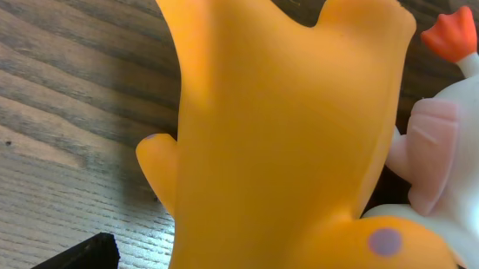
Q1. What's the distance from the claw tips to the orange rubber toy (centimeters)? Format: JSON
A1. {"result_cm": 3.5}

